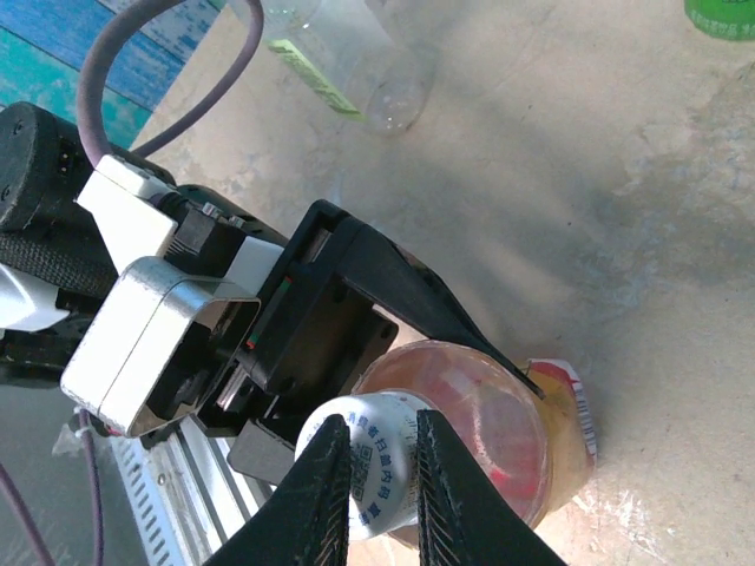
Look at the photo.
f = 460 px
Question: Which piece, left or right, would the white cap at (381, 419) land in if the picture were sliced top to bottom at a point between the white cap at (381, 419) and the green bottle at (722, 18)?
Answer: left

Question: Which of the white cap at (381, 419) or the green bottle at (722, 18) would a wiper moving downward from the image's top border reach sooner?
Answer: the green bottle

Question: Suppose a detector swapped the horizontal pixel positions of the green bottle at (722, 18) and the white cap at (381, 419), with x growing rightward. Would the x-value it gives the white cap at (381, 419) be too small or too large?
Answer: too large

